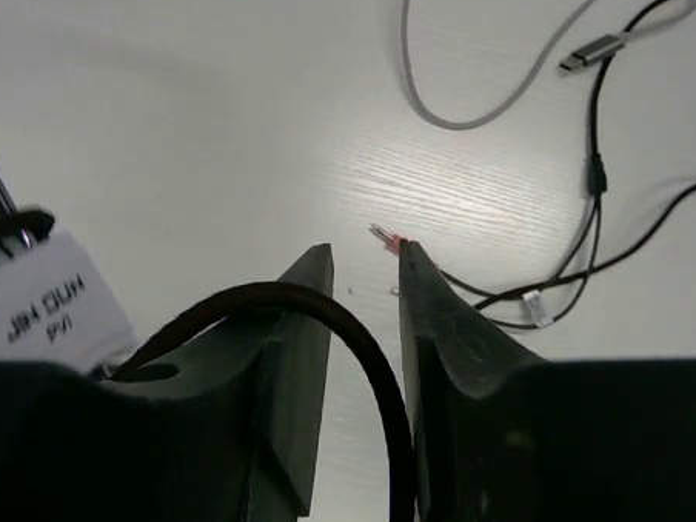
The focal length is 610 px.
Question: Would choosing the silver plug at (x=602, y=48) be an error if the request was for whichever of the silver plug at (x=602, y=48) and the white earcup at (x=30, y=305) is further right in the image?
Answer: no

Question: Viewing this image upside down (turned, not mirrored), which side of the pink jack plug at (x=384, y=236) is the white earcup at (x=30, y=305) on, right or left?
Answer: right

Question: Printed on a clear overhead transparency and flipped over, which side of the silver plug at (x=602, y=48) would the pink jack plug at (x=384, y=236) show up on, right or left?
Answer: right

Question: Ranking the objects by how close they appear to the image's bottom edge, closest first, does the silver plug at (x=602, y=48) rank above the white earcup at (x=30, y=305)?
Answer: no

